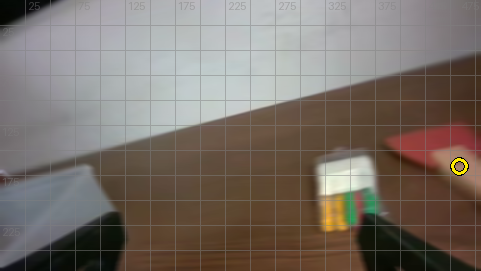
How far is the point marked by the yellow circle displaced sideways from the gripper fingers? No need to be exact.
right: 10 inches
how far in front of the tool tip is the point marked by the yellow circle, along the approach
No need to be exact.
6 inches
